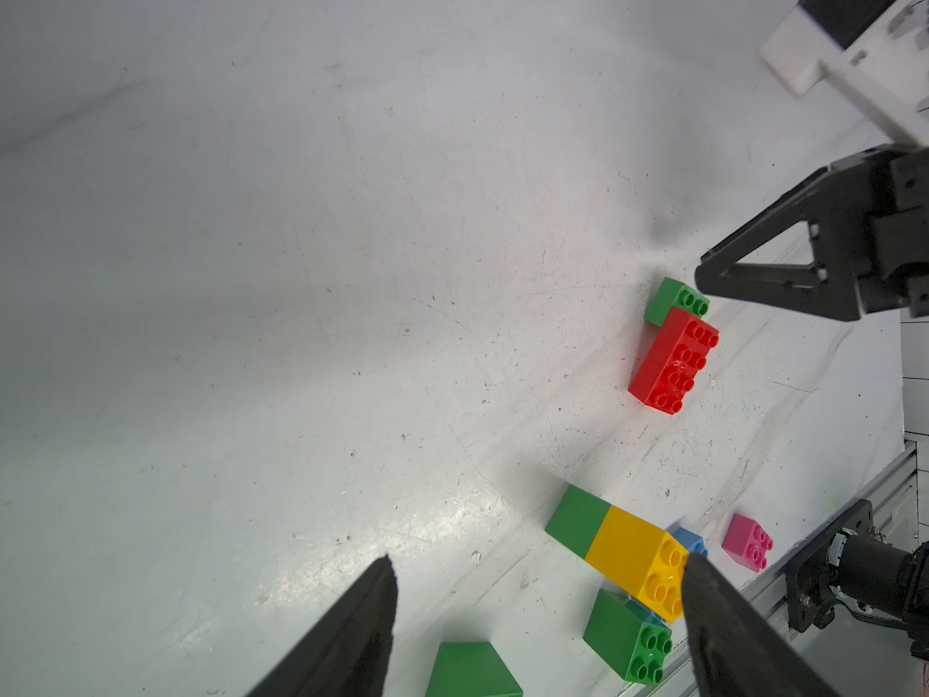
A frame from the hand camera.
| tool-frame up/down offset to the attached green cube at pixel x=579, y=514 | down: 96 millimetres |
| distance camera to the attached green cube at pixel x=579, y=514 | 230 millimetres |
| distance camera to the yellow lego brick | 191 millimetres |
